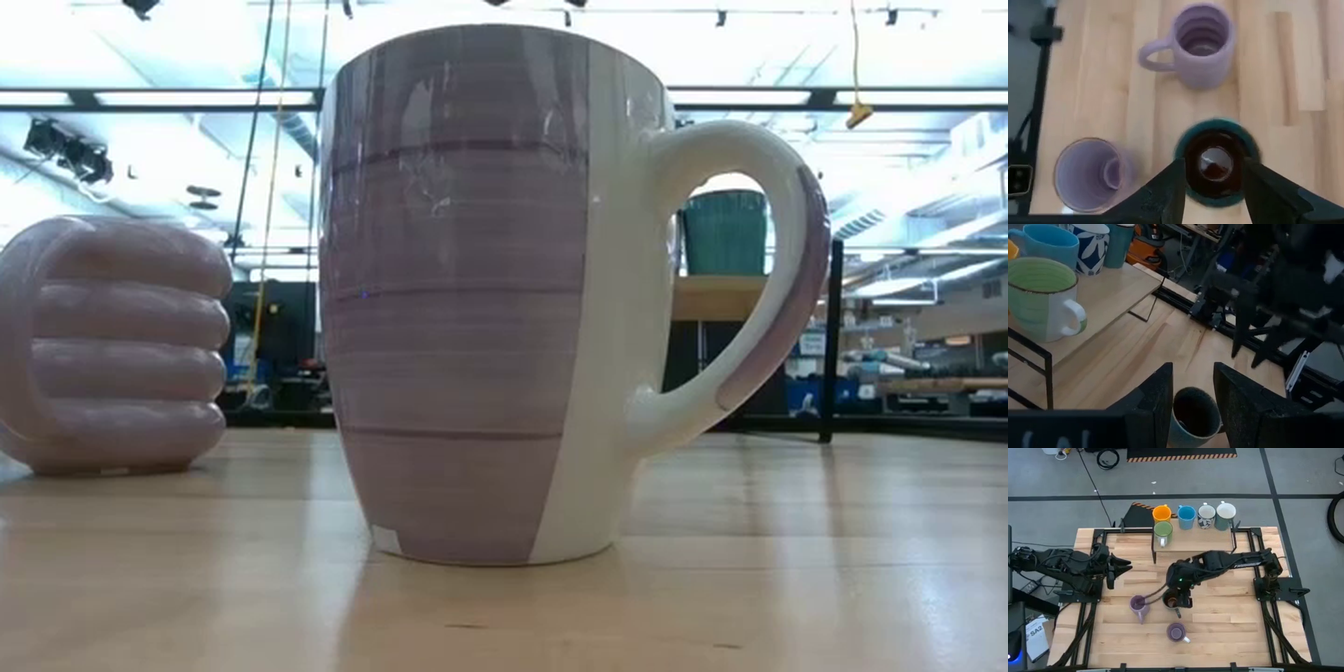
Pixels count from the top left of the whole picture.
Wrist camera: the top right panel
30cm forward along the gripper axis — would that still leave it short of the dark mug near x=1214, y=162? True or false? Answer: false
